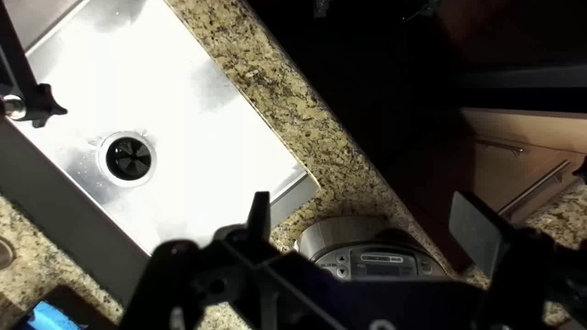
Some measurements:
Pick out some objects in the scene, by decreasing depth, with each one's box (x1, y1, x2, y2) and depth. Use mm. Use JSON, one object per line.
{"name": "wooden drawer cabinet", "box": [388, 135, 584, 250], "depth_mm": 784}
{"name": "wooden drawer cabinet", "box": [441, 108, 587, 154], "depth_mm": 715}
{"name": "black sink drain", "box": [105, 137, 152, 181], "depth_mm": 702}
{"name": "stainless steel sink", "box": [0, 0, 317, 278], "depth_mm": 674}
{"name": "silver rice cooker", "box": [294, 216, 446, 280], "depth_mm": 424}

